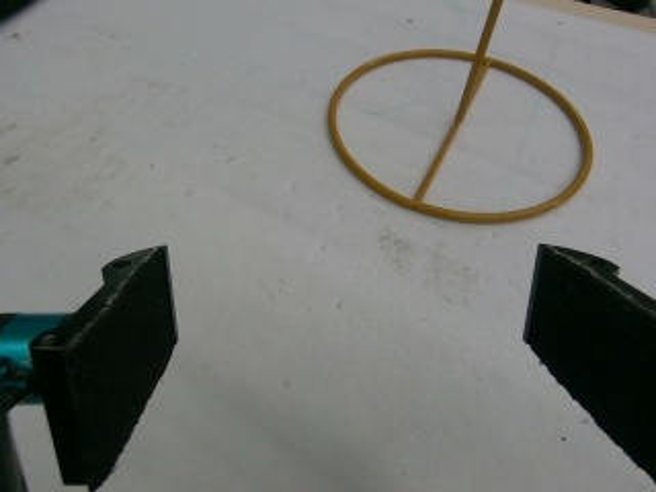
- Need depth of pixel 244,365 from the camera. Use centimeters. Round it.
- around 18 centimeters
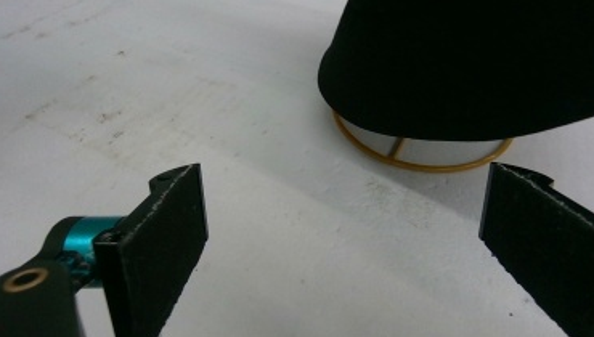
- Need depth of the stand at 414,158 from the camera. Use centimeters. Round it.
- around 27 centimeters
